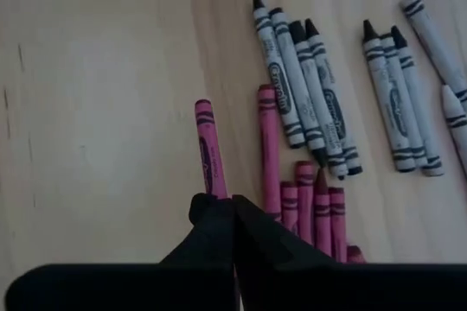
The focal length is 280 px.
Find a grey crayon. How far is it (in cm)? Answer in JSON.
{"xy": [387, 42], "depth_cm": 16.3}
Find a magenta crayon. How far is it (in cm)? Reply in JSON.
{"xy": [335, 191], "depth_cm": 15.3}
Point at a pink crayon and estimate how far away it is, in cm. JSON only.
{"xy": [266, 91], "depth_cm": 15.2}
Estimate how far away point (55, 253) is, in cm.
13.8
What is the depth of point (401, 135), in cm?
16.1
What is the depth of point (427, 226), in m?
0.165
